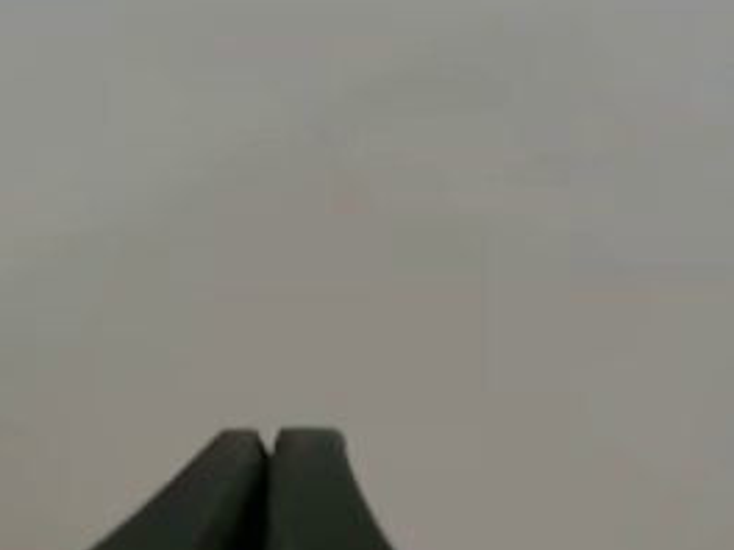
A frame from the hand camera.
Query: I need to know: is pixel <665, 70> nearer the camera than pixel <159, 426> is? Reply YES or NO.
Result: YES.
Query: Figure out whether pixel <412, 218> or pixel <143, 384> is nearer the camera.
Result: Pixel <412, 218>.
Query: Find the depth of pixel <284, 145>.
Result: About 349 millimeters.
